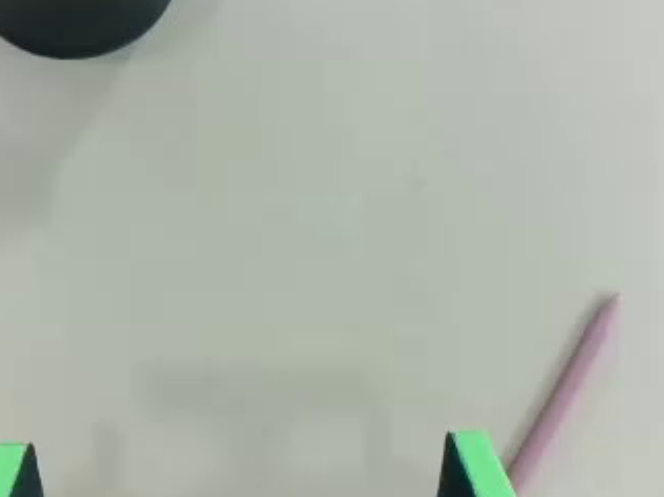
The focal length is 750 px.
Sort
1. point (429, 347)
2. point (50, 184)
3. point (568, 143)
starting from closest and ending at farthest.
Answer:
point (50, 184) → point (429, 347) → point (568, 143)

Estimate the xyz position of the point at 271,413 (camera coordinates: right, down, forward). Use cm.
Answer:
(-2.1, 5.9, 26.4)

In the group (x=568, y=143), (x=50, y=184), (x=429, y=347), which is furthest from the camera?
(x=568, y=143)

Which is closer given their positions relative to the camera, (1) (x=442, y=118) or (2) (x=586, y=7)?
(1) (x=442, y=118)

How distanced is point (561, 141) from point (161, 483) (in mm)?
214

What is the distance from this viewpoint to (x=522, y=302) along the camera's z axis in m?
0.298

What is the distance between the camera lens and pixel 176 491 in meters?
0.250

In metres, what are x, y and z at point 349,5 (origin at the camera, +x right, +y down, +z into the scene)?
(0.009, -0.099, 0.294)

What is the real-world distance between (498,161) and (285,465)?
0.147 m

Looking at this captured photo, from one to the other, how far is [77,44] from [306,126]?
9.1cm

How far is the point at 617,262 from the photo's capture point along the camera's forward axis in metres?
0.315

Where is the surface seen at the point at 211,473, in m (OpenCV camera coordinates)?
(-0.041, 0.080, 0.255)

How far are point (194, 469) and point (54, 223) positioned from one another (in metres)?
0.100

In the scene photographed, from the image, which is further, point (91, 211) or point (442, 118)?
point (442, 118)

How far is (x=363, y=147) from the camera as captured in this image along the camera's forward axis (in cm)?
28.8

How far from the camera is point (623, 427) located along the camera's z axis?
12.01 inches

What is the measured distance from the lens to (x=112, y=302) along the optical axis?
253 millimetres

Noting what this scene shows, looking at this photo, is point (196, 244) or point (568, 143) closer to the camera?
point (196, 244)

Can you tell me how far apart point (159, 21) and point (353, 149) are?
0.089 metres

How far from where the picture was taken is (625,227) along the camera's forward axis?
1.044 feet

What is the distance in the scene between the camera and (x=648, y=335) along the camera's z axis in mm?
315

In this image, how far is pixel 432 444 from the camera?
279 millimetres

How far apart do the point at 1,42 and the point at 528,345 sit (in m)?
0.238
